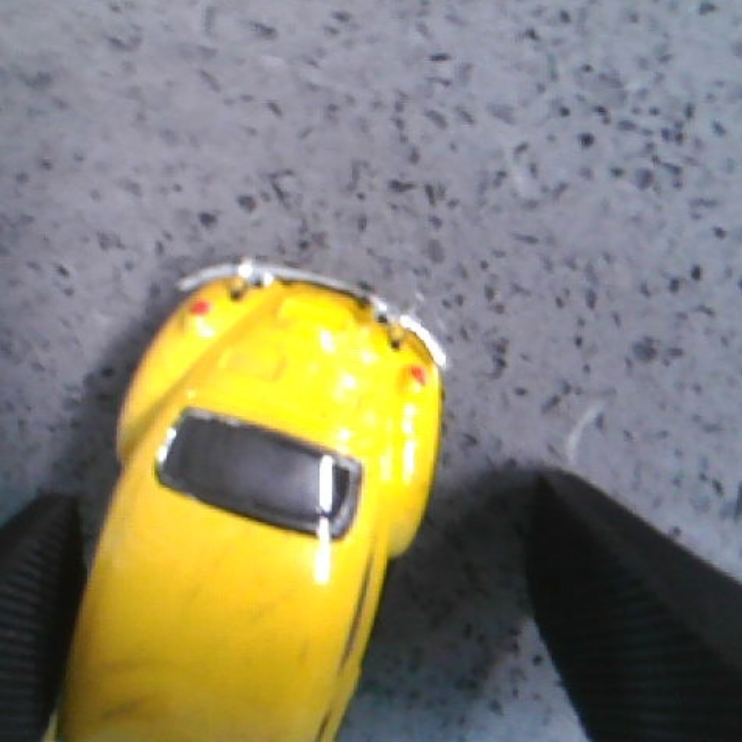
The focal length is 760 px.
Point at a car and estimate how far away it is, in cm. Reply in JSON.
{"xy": [281, 418], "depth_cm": 10.0}
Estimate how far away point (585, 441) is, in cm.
12.4
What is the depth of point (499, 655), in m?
0.133
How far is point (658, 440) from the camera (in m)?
0.122
